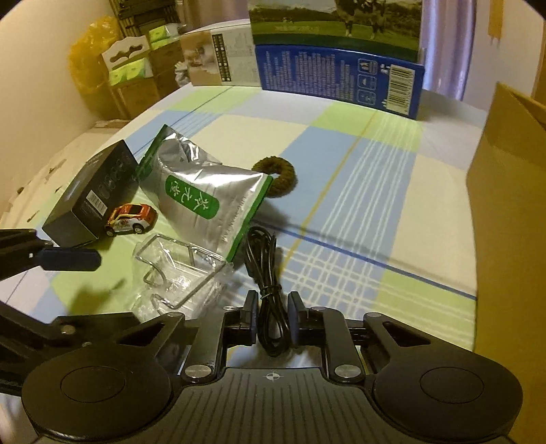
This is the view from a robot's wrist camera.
How far is the spot at (267, 104) to the black box @ (92, 198) (inches)? Tell me briefly. Answer: Roughly 11.6 inches.
What is the distance between the camera and the tan carton @ (218, 58) (inches)? Tell me briefly. Answer: Estimated at 15.9 inches.
The toy car @ (131, 219) — depth (inches)? Tell me briefly. Answer: Approximately 8.9 inches.
Depth reading at the silver-green pouch @ (205, 198) (inches)? Tell me briefly. Answer: Somewhere near 7.9 inches.
distance camera the black box @ (92, 198)
Give it in inches. Tell me briefly. Answer: It's about 8.3 inches away.
Camera-wise, the spot at (142, 377) or the blue milk carton box @ (338, 75), which is closer? Tell me briefly. Answer: Should be the spot at (142, 377).
From the camera, how far is the spot at (333, 44) (inches)? Tell me briefly. Answer: Roughly 11.5 inches.
